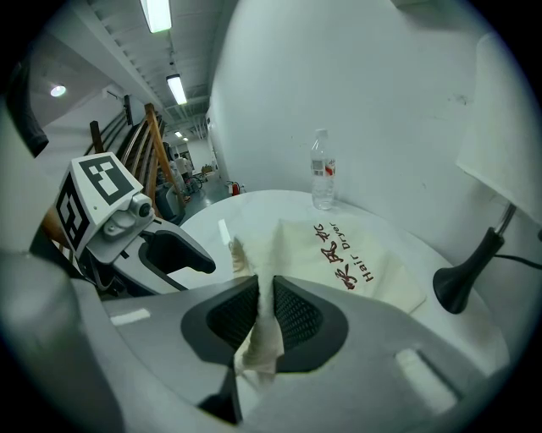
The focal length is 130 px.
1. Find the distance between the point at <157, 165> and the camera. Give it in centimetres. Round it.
184 centimetres
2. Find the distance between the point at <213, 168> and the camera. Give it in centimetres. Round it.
392 centimetres
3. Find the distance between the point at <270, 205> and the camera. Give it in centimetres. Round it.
46 centimetres
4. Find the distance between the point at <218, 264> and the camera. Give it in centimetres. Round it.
27 centimetres
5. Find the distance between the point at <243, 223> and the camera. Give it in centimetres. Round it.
39 centimetres
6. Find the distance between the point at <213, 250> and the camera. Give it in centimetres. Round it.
30 centimetres
